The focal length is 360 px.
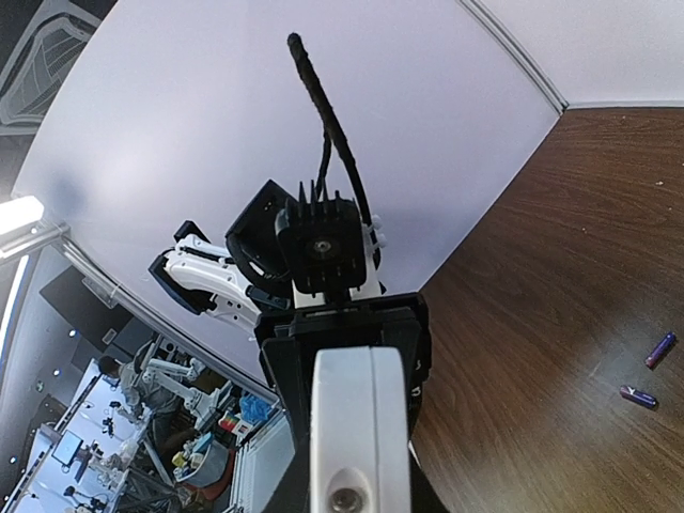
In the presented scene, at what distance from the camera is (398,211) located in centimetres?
76.0

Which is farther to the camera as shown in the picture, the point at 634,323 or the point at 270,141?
the point at 270,141

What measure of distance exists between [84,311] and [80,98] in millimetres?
509

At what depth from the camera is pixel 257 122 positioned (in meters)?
0.679

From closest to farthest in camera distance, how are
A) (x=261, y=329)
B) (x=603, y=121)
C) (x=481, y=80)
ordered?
(x=261, y=329) → (x=603, y=121) → (x=481, y=80)

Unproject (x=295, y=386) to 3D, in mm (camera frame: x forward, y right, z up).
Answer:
(165, -25, -63)

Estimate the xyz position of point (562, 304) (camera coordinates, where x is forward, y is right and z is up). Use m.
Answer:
(0.426, 0.290, -0.067)

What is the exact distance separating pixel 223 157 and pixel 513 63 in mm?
686

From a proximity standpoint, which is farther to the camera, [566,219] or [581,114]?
[581,114]

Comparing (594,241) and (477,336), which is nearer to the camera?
(594,241)

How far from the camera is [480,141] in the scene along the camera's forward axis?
74.4cm

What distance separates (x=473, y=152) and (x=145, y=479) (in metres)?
3.641

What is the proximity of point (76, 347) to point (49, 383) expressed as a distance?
685 millimetres

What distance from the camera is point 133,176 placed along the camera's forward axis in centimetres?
66.9

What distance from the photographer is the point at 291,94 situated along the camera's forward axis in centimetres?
67.3

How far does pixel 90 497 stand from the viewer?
2058mm

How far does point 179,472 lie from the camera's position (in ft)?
5.251

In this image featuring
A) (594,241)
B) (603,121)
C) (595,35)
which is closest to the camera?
(594,241)

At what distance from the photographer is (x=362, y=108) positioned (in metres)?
0.697

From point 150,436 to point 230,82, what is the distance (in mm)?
3419

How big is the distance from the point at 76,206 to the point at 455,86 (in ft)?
2.926

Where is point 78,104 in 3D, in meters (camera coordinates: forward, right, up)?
(0.604, -0.596, 0.333)

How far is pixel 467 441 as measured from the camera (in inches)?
16.24
